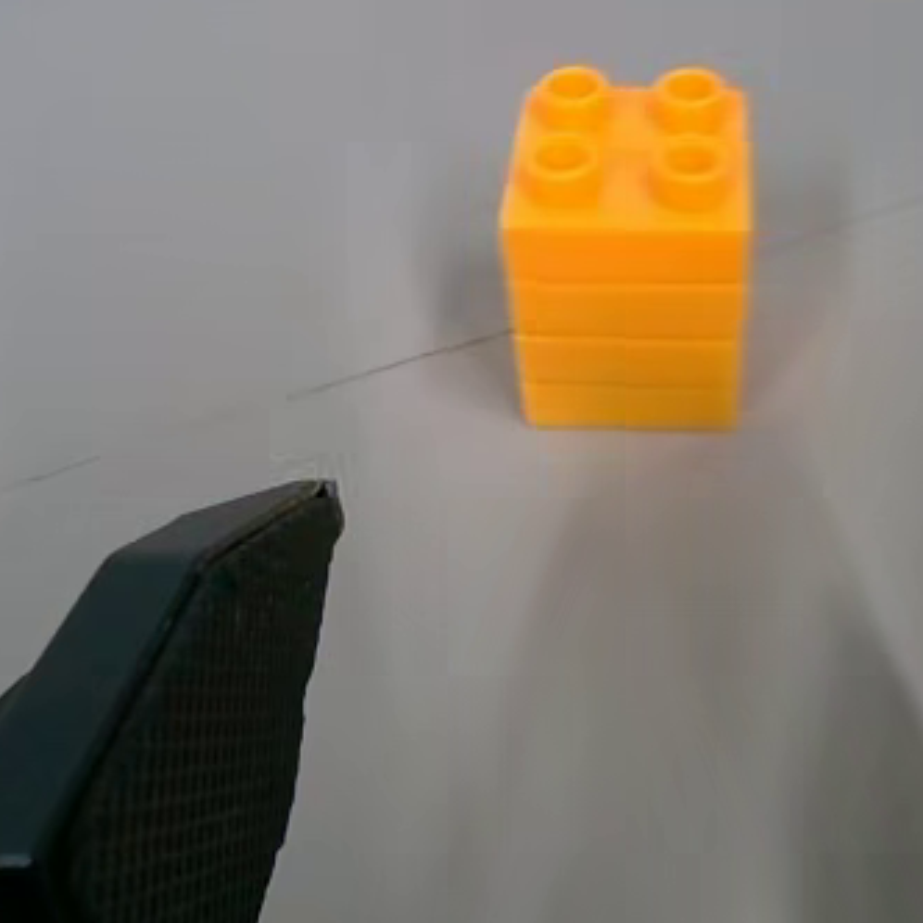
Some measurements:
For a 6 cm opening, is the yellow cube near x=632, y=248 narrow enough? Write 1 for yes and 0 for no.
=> 1
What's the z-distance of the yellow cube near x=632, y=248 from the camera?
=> Looks like 0.141 m.
